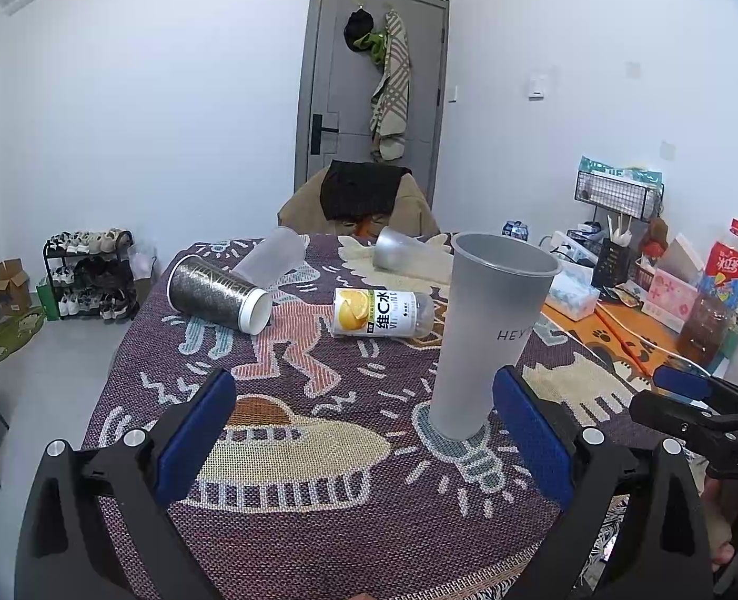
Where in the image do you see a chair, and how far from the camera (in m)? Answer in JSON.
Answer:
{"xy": [303, 207], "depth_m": 1.180}

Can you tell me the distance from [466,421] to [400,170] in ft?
3.392

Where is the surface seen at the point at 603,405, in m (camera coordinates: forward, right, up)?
(0.322, 0.303, -0.141)

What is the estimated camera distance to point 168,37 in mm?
1087

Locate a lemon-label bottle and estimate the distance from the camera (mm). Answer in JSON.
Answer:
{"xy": [384, 313], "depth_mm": 406}

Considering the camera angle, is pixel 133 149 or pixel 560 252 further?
pixel 133 149

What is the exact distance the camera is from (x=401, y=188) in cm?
110.8

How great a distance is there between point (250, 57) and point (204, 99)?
0.353m

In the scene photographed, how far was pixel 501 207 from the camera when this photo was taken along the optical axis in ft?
4.695

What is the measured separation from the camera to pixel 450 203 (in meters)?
1.870

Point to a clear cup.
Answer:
[274,258]

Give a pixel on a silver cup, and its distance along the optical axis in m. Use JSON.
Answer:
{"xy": [405, 250], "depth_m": 0.614}

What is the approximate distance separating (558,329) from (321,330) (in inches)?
15.37

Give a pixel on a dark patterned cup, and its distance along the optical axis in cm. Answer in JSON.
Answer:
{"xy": [219, 295], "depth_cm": 38.6}

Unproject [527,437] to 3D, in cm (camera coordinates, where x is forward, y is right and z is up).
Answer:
(8.6, 4.9, -4.3)

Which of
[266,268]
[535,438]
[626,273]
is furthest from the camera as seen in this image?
[626,273]

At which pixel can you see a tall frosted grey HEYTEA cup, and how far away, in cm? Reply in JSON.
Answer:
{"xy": [489, 332], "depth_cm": 21.8}

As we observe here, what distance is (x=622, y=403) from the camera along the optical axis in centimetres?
31.8

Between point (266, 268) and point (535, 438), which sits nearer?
point (535, 438)

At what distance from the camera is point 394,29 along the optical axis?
1.379 m

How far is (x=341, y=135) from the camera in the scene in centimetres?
171.0

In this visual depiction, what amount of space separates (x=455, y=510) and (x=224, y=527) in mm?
182

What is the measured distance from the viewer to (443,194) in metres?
1.930
